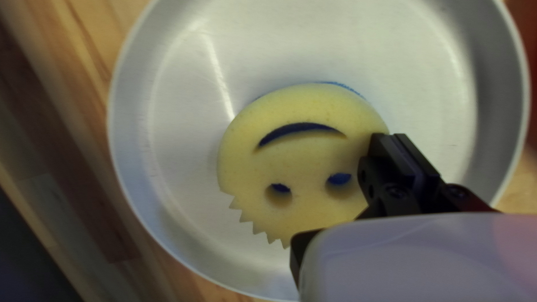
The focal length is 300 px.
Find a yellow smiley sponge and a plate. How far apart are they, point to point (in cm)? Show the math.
Yellow smiley sponge: at (311, 154), depth: about 16.1 cm
Plate: at (176, 117), depth: about 20.4 cm
Offset across the image: about 8.9 cm
Depth offset = 20.4 - 16.1 = 4.3 cm
Total distance = sqrt(offset across the image^2 + depth offset^2) = sqrt(8.9^2 + 4.3^2) = 9.9 cm
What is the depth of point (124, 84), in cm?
18.0
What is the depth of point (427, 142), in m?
0.20
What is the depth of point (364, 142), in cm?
15.6
